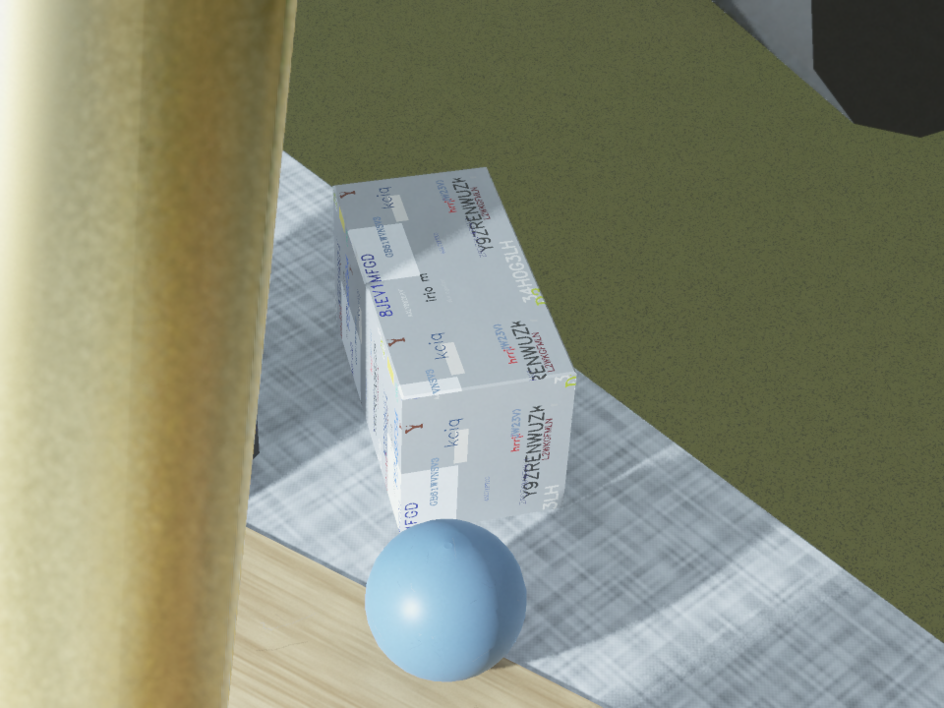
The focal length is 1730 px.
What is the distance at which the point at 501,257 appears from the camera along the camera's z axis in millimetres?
682

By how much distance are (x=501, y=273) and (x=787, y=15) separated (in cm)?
40.6

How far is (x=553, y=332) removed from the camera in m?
0.65

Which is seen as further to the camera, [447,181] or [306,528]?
[447,181]

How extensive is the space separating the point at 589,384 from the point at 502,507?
8.7 centimetres

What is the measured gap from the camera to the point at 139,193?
0.839 ft

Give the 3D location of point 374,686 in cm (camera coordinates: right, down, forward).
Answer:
(-3.5, 11.8, 61.4)

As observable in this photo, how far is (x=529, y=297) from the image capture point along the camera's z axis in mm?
664

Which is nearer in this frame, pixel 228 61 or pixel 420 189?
pixel 228 61

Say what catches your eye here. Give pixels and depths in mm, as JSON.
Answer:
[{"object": "box", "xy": [450, 348], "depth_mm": 641}]

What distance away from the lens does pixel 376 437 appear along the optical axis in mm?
694

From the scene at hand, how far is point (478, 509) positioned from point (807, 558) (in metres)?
0.13

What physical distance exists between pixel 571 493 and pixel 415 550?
11.6 cm

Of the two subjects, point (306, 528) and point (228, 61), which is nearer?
point (228, 61)

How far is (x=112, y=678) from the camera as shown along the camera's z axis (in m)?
0.32

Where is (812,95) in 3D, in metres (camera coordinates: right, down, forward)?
(0.417, -0.316, 2.121)

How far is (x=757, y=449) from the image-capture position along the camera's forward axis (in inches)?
65.46

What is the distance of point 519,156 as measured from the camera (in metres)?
2.00
